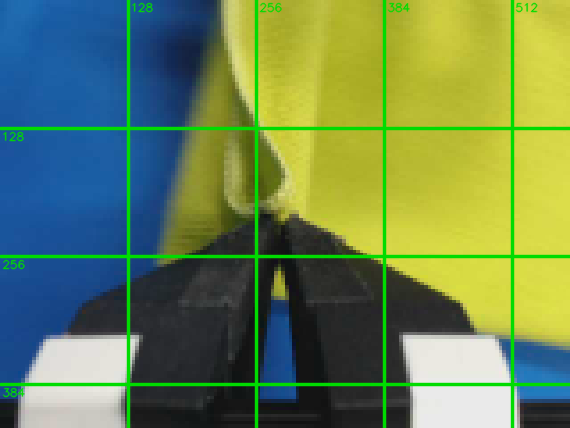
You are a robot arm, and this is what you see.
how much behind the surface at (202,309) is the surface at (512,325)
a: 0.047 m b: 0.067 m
b
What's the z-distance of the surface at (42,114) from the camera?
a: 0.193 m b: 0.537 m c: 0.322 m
a
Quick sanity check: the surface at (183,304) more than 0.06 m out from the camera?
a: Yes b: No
a
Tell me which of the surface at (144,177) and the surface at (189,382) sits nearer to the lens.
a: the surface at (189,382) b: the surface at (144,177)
a
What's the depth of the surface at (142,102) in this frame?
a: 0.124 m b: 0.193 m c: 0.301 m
b
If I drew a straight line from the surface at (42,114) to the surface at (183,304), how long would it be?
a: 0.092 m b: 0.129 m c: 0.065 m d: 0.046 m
b
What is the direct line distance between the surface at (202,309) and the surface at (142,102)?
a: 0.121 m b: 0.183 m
a
